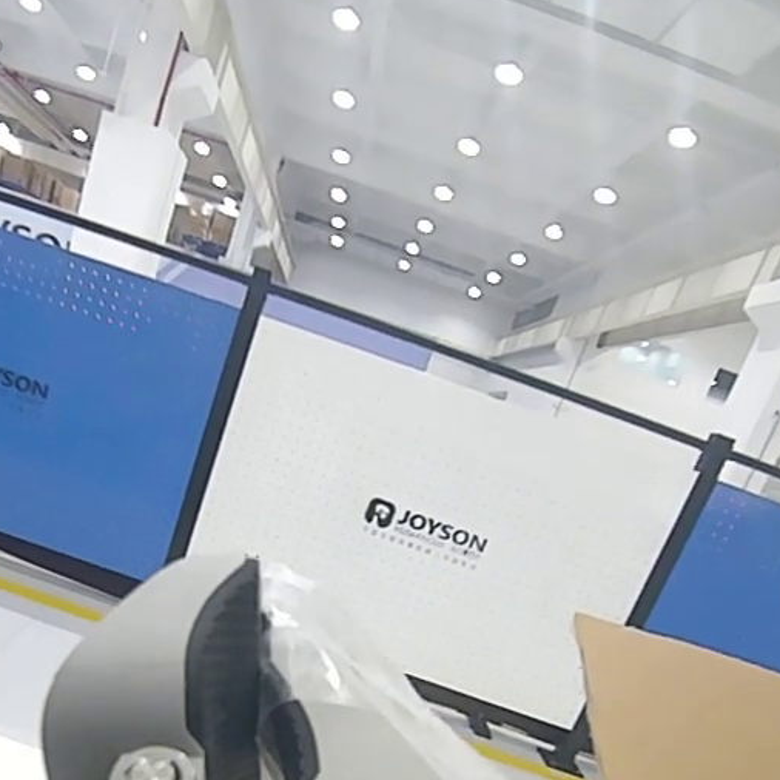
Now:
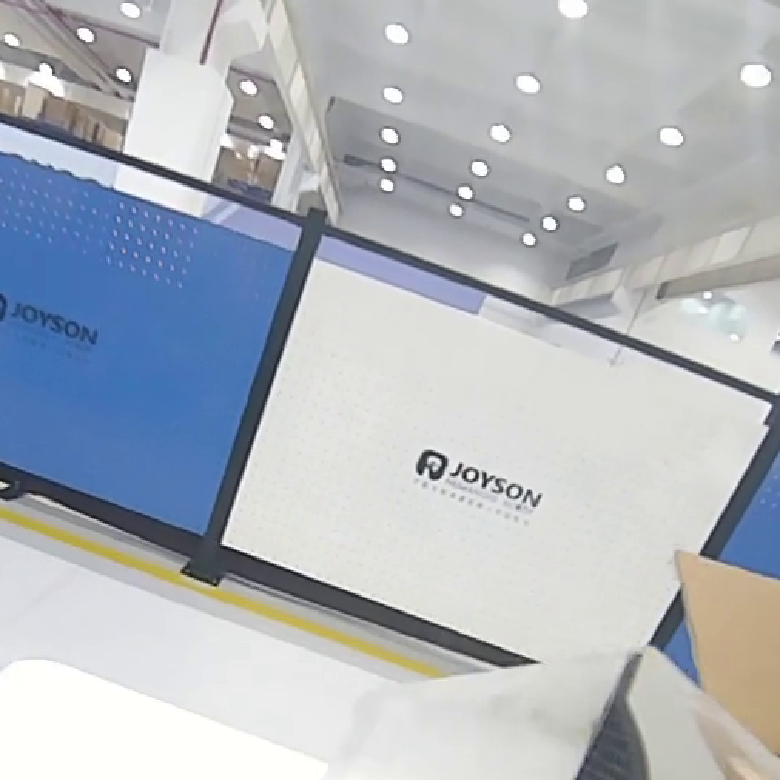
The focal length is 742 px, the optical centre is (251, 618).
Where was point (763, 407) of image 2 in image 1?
[694, 454]
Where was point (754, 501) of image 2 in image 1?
[688, 544]
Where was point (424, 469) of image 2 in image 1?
[373, 517]
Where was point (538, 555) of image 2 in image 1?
[486, 599]
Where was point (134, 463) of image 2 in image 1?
[88, 513]
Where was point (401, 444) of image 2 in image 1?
[350, 493]
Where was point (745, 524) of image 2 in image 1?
[681, 567]
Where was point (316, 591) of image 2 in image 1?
hidden
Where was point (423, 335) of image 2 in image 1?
[368, 388]
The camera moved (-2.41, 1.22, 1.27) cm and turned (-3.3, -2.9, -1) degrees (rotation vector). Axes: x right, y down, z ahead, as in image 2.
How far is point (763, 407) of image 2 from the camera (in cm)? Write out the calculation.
In image 1: (694, 454)
Lens distortion: too large to triangulate
Estimated depth: about 210.3 cm
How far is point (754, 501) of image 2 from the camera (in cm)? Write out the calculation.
In image 1: (688, 544)
Lens distortion: too large to triangulate
Estimated depth: about 217.3 cm
